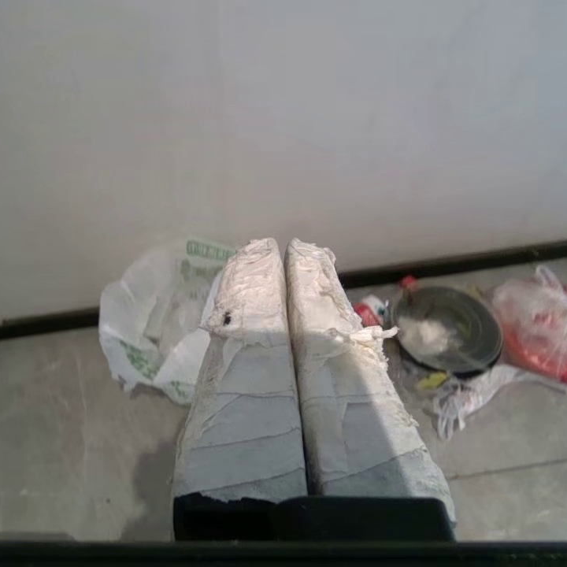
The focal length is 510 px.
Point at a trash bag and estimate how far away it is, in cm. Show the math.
Position in the image: (157, 304)
Endpoints: (135, 385), (178, 240)
Span in the image = √((178 − 135)² + (385 − 240)²) = 151 px
True span ≈ 22.8 cm
Distance = focal length × true span / span in the image = 510 × 22.8 / 151 = 77.0 cm
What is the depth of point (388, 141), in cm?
71.9
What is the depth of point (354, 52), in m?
0.606
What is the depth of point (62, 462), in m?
0.787
